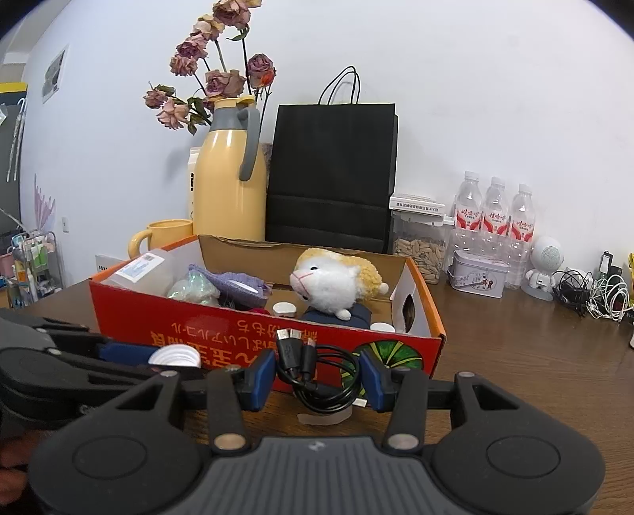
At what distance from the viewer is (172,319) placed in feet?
0.714

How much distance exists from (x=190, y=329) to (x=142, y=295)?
0.053 m

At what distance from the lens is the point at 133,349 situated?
0.579 ft

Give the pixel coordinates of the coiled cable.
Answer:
[313, 372]

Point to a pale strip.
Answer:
(325, 418)

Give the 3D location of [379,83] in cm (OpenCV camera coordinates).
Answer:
(13.6, -45.4, 53.9)

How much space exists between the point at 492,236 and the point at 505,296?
4.93 inches

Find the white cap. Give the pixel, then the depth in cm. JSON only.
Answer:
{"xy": [174, 355], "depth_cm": 18.6}

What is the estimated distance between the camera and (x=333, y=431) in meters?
0.191

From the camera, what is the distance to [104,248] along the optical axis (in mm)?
1028

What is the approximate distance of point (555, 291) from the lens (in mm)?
499

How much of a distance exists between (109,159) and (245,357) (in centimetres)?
116.0

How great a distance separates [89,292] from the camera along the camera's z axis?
1.188 ft

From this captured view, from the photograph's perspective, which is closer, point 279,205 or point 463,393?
point 463,393

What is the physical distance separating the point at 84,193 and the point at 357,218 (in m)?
1.279

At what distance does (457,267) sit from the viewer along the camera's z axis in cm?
49.5

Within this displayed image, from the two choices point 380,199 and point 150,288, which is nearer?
point 150,288

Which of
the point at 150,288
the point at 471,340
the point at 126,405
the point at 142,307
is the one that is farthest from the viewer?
the point at 471,340

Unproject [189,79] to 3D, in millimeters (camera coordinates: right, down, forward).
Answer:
(-395, -630, 673)

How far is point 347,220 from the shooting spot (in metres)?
0.552
